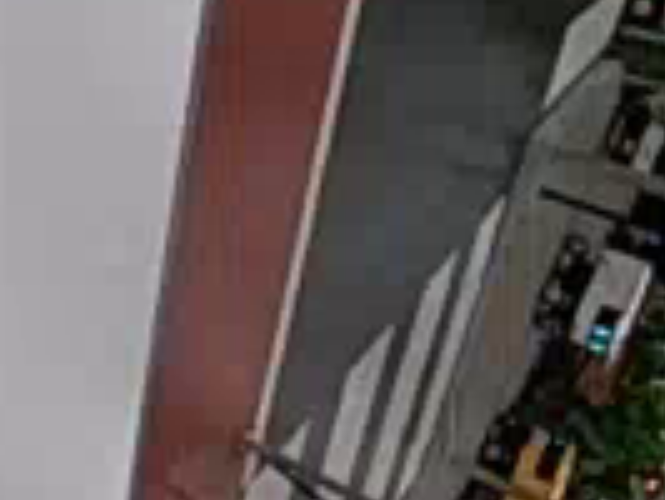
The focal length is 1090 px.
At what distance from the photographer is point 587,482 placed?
35.225 ft

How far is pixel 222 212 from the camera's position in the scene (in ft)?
9.82

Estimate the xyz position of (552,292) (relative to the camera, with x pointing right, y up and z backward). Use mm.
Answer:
(1735, -347, -9501)

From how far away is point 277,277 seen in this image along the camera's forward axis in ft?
11.91

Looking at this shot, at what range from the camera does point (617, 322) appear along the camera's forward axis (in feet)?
31.26

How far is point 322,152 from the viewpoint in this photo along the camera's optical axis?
3560 mm

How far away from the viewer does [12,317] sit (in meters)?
0.47

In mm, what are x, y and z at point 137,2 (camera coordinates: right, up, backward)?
(-88, 111, -477)

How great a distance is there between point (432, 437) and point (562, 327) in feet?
8.84

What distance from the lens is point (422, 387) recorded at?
6452mm

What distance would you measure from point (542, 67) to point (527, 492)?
428.4 centimetres

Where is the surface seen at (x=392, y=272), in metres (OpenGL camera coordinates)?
(0.235, -0.098, -4.966)

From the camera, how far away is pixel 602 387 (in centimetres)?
1084.1

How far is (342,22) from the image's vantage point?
10.919 feet
